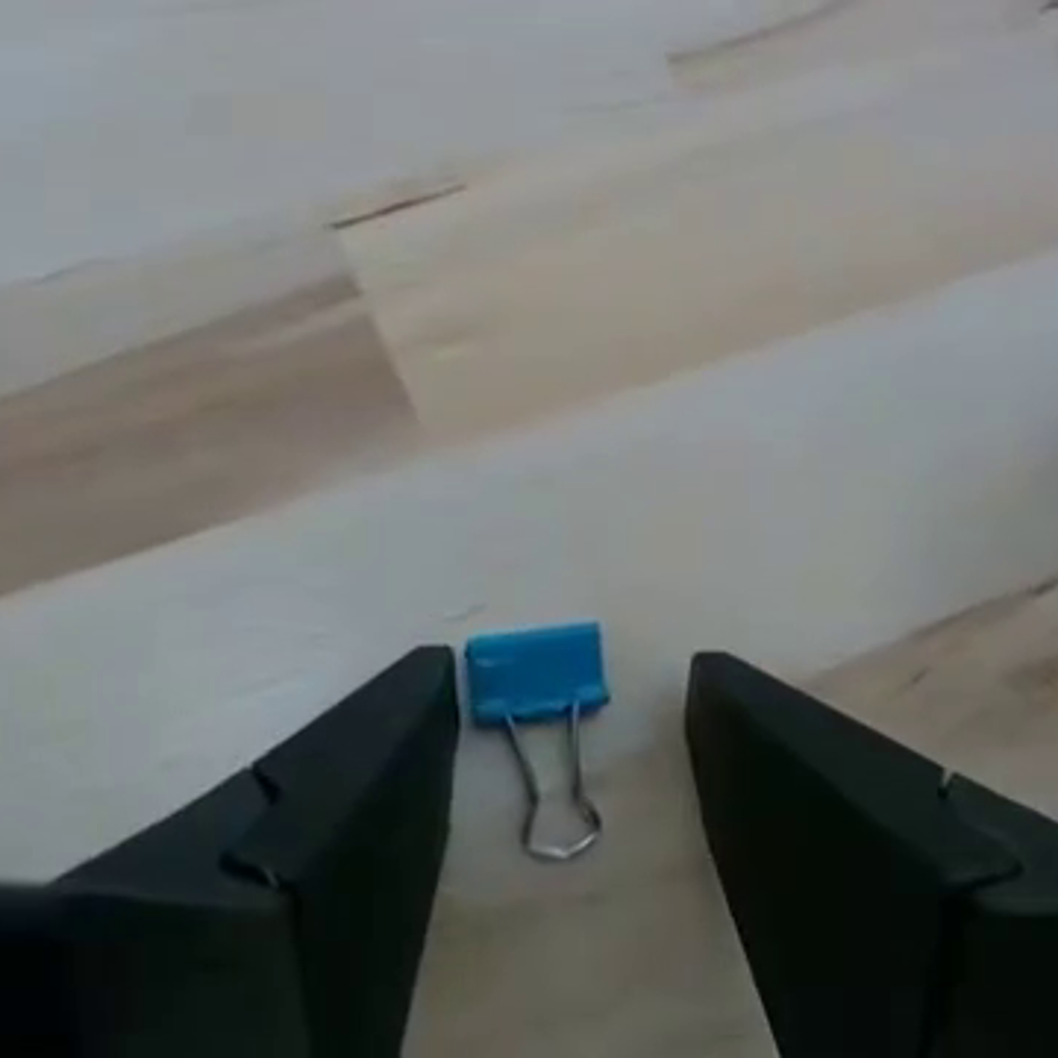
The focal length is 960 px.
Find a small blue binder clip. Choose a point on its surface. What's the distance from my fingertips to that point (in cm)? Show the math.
Where the fingertips would meet: pixel (561, 704), depth: about 11.0 cm
Small blue binder clip: pixel (536, 671), depth: about 10.6 cm
Forward = object depth - fingertip depth = 10.6 - 11.0 = -0.4 cm
Right of the fingertips: about -0.3 cm
Down from the fingertips: about -0.4 cm
Straight-line distance = sqrt(forward^2 + right^2 + down^2) = sqrt((-0.4)^2 + (-0.3)^2 + (-0.4)^2) = 0.6 cm
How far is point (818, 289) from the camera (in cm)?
12.9
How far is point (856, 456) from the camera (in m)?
0.120
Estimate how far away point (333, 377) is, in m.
0.120
